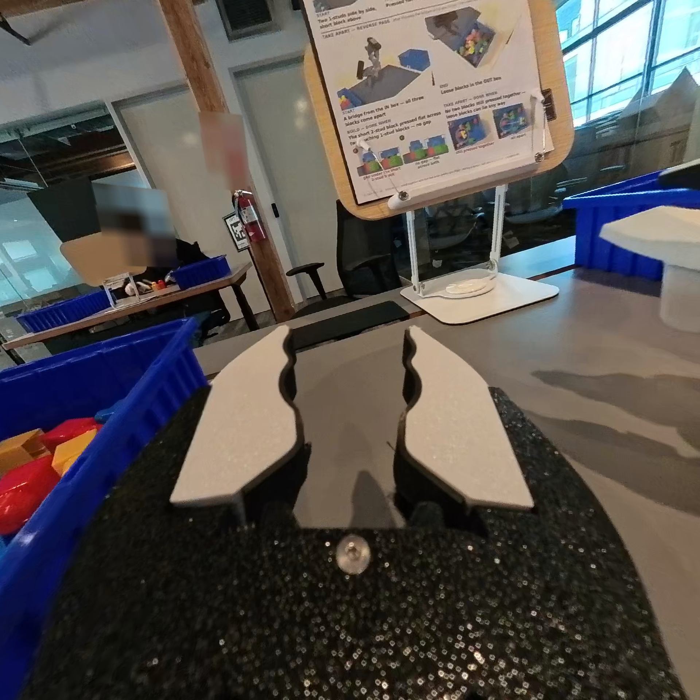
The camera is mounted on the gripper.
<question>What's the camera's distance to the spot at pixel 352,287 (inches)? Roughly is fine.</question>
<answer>Looks like 72 in.</answer>
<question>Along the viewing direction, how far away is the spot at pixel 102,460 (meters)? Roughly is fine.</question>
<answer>Around 0.14 m.</answer>
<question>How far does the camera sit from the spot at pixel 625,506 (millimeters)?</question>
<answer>Roughly 151 mm.</answer>
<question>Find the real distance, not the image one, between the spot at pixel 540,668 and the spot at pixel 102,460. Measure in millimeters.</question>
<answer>roughly 173 mm</answer>
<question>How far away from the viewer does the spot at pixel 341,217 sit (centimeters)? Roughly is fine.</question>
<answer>I'd estimate 176 cm.</answer>
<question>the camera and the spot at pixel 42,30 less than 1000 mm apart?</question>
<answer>No</answer>
